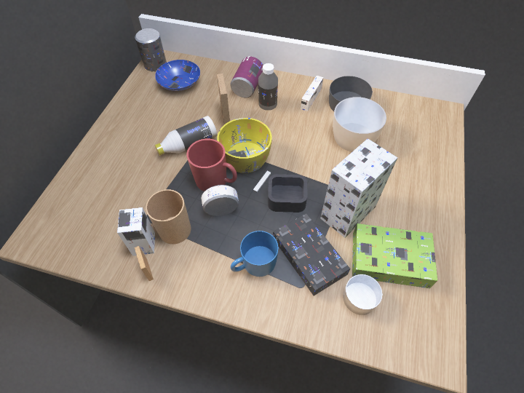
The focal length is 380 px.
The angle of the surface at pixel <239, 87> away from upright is 0°.
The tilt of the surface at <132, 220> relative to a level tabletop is 0°.
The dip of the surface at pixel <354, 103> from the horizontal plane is 87°.
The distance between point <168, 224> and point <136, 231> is 65 mm.
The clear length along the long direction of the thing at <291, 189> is 77 mm.
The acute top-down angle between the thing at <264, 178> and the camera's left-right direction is 59°.
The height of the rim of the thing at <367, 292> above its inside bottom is 39 mm.
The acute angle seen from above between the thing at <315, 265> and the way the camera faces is 31°.
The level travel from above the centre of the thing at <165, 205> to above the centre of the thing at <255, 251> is 216 mm.
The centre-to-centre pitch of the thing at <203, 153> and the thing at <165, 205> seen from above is 165 mm.
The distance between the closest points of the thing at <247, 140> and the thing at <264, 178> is 19 mm.
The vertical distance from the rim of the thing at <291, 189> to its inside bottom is 35 mm.
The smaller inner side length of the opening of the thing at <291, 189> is 65 mm.
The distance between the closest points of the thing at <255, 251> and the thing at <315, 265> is 17 mm.
